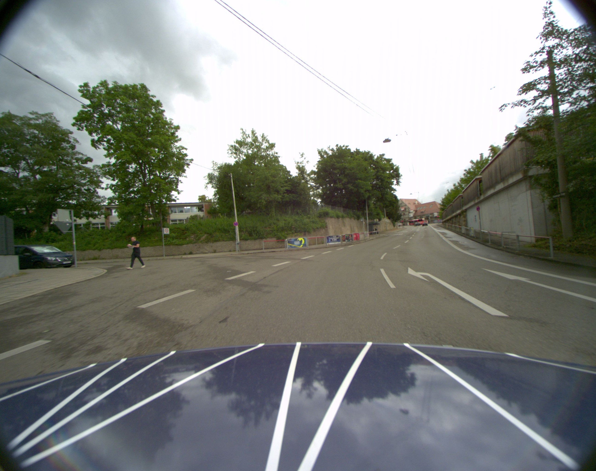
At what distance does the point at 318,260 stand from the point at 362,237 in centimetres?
1416

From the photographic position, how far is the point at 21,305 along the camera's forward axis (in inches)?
234

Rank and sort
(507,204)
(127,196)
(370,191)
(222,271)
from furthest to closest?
(370,191) → (127,196) → (507,204) → (222,271)

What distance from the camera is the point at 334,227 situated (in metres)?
29.1

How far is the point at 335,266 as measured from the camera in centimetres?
1122

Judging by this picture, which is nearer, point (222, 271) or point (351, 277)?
point (351, 277)

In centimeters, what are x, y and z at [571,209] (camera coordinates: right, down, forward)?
(1467, -151, 1130)

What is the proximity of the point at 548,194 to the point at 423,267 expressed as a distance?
8487 mm

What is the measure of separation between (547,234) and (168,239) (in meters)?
32.5

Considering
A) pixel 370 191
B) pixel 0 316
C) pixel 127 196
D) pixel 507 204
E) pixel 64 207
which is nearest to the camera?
pixel 0 316

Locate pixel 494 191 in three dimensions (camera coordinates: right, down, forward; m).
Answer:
(16.70, -3.96, 17.90)

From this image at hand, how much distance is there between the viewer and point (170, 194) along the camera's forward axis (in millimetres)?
23950

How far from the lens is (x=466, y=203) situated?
3137cm

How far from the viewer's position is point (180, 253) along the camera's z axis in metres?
23.3

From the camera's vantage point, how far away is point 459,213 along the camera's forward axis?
118 feet

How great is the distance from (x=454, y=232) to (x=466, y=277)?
104 ft

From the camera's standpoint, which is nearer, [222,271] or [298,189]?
[222,271]

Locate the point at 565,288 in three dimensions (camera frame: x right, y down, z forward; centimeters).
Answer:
(767, 146, 603)

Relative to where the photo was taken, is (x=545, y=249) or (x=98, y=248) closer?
(x=545, y=249)

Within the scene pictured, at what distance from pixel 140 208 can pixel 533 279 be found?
30.7m

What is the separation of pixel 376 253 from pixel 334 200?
2355 centimetres

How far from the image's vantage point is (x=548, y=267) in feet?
28.9

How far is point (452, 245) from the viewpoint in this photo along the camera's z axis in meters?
19.1
